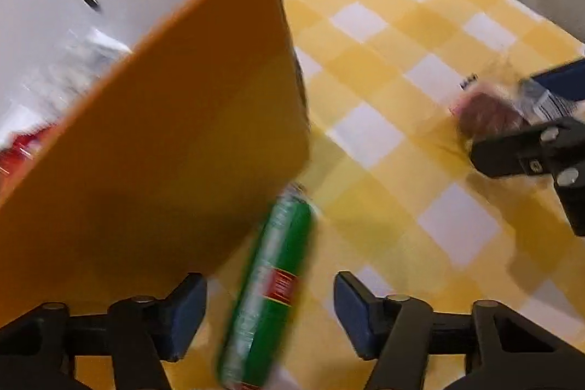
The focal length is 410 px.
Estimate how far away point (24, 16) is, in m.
0.230
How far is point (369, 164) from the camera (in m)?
0.192
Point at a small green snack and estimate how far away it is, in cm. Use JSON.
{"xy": [262, 309], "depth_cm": 15.0}
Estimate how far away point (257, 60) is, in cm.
12.7
